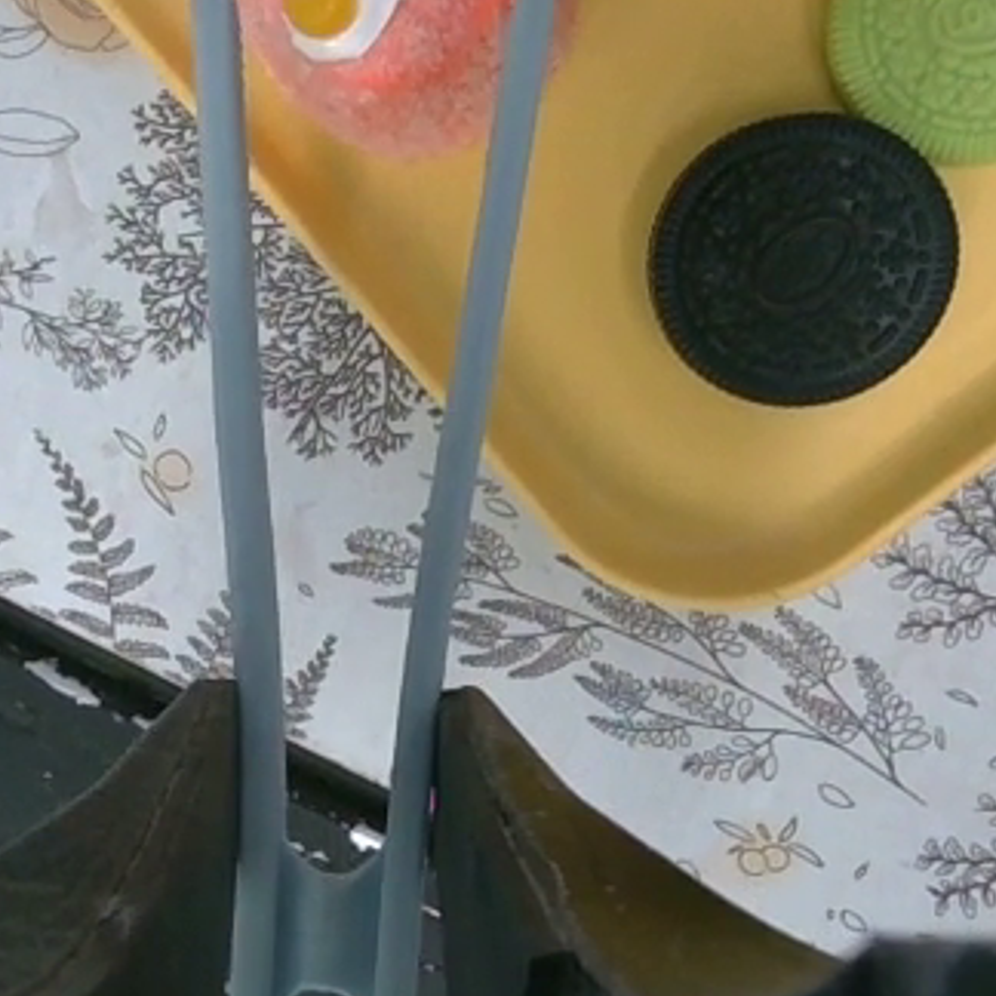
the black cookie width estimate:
0.046 m
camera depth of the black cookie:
0.204 m
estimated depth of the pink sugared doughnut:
0.202 m
